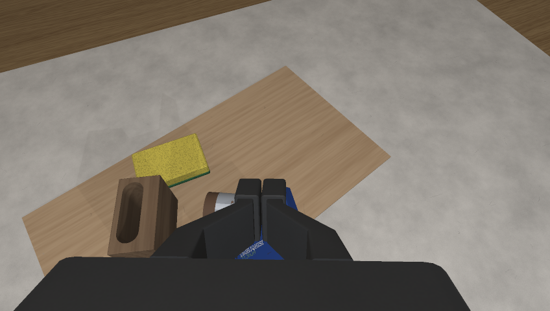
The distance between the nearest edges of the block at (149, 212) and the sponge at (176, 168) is 0.011 metres.
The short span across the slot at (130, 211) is 0.024 metres.
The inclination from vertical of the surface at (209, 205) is 84 degrees.
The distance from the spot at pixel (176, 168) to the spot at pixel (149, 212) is 0.103 metres.
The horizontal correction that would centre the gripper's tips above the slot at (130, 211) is 0.175 metres.
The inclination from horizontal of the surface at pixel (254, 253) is 40 degrees.
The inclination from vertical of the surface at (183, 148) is 90 degrees.
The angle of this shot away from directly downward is 31 degrees.
